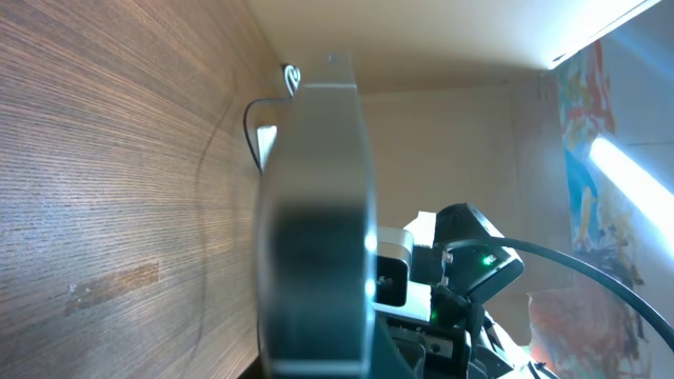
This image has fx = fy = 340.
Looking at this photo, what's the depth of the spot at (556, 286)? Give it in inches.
38.0 inches
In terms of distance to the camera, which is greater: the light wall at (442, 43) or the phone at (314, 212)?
The light wall
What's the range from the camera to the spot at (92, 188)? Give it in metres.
0.214 metres
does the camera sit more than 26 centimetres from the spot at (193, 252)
Yes
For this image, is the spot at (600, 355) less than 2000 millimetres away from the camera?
No
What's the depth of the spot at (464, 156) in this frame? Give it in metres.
0.990 metres
